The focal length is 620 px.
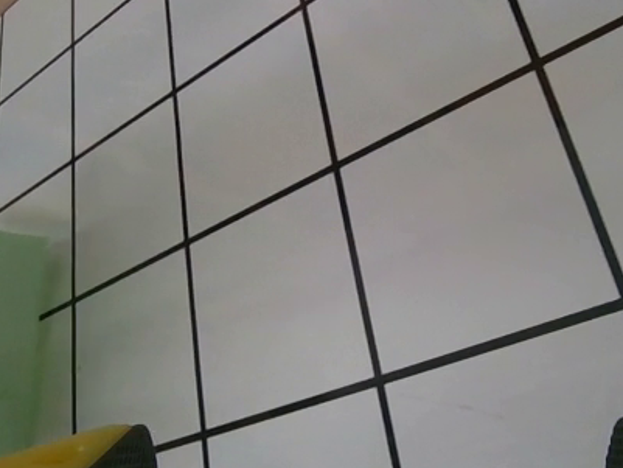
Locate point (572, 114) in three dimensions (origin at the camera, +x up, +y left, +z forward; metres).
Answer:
(0.045, -0.098, 0.222)

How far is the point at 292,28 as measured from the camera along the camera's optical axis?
32.7 centimetres

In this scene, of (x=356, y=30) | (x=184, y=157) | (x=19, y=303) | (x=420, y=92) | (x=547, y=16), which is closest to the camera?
(x=547, y=16)

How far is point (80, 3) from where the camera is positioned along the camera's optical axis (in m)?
0.476

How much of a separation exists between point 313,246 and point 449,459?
111 millimetres

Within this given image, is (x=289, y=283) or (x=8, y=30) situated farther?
(x=8, y=30)

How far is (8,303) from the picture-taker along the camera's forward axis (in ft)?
1.256

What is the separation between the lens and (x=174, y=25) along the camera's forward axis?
0.393m

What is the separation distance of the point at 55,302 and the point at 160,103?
0.141m

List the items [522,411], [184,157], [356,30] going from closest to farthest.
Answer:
[522,411] → [356,30] → [184,157]

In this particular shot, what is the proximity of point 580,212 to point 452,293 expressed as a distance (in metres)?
0.056

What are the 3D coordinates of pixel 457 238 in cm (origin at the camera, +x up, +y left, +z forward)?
(-0.2, -5.8, 23.9)

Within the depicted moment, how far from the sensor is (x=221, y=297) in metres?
0.311

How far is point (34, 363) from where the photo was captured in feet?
1.288

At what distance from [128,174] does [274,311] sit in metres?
0.152

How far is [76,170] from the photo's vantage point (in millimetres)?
421

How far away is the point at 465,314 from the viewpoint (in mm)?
230

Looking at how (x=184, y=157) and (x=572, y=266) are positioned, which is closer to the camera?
(x=572, y=266)

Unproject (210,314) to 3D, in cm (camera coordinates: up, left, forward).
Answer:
(-4.0, 5.0, 31.3)

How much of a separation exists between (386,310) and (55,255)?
0.254 meters

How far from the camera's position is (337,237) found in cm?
27.6

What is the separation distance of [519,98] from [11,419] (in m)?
0.334

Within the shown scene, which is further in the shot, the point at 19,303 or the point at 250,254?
the point at 19,303
